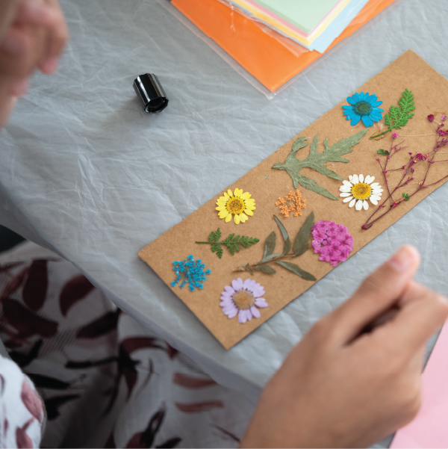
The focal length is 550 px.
the silver-green leaf sprig at pixel (317, 160) further than 73 centimetres from cam
Options: No | Yes
No
Distance of the lavender pressed daisy at pixel (243, 299) from the lens?
Options: 31.2 centimetres | 45.0 centimetres
31.2 centimetres
At what distance from the camera does the pink pressed flower cluster at pixel (331, 241) appear?
Options: 15.0 centimetres | 146.1 centimetres | 68.4 centimetres | 32.0 centimetres
32.0 centimetres
Estimate the real-world distance between the green sprig with thin leaves at pixel (285, 253) and the silver-green leaf sprig at pixel (317, 160).
Options: 1.6 centimetres | 0.8 centimetres | 6.2 centimetres | 3.2 centimetres
6.2 centimetres
Distance between the pink pressed flower cluster at pixel (331, 241) and the lavender pressed daisy at pixel (243, 299) please
Options: 6.2 centimetres | 11.5 centimetres | 39.5 centimetres | 21.3 centimetres
6.2 centimetres
Could you tell me how far apart the surface at (169, 361) and the surface at (264, 137) really are?
Options: 32.3 centimetres | 15.6 centimetres
15.6 centimetres
Is the gap between the camera and the green sprig with thin leaves at pixel (285, 253) smaller than 50 centimetres?
Options: No | Yes
Yes
What distance is there between the surface at (199, 153) and the surface at (5, 313)?
Options: 4.7 centimetres | 2.5 centimetres | 16.5 centimetres | 8.8 centimetres
16.5 centimetres
